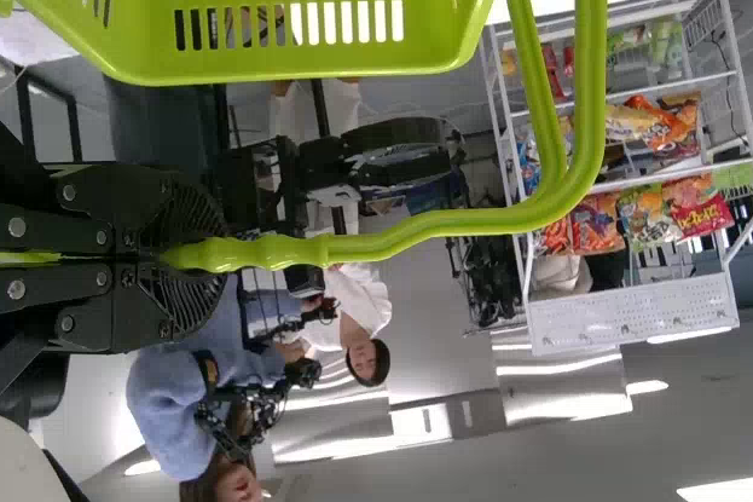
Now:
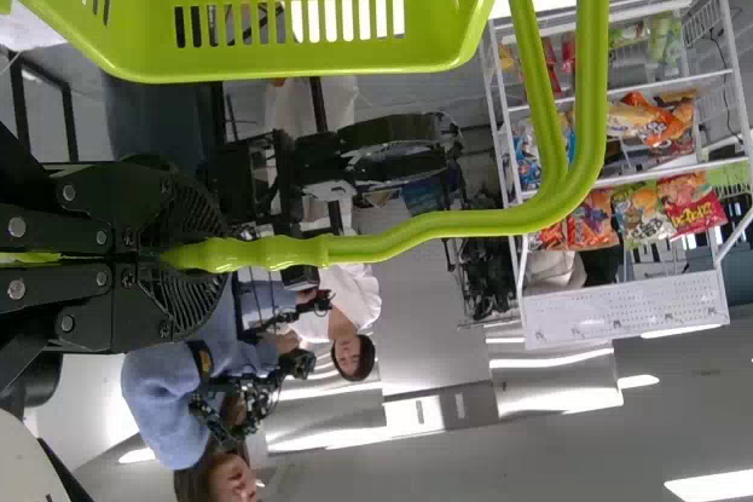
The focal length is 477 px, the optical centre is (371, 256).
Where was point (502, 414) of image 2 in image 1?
[509, 422]
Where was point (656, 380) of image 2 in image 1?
[666, 386]
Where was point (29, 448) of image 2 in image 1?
[33, 458]
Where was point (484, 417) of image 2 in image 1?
[491, 426]
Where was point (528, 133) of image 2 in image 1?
[532, 138]
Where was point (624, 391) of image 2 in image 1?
[633, 397]
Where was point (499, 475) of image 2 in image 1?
[508, 484]
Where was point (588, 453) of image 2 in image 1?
[598, 460]
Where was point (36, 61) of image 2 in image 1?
[42, 75]
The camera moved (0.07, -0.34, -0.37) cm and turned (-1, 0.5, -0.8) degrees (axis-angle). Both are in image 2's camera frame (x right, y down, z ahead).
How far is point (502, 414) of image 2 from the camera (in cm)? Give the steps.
Match in image 1: (509, 422)
Lens distortion: small
Corrected for the turn = (509, 422) rotated by (1, -0.5, 0.8) degrees = (501, 414)
Disparity in x = 501 − 502 = -1 px, too small to triangulate
Depth by eye ≈ 390.7 cm
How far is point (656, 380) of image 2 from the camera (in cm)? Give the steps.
Match in image 1: (666, 386)
Lens distortion: small
Corrected for the turn = (666, 386) rotated by (1, -0.5, 0.8) degrees = (657, 380)
Disparity in x = 657 − 656 = 1 px, too small to triangulate
Depth by eye ≈ 512.5 cm
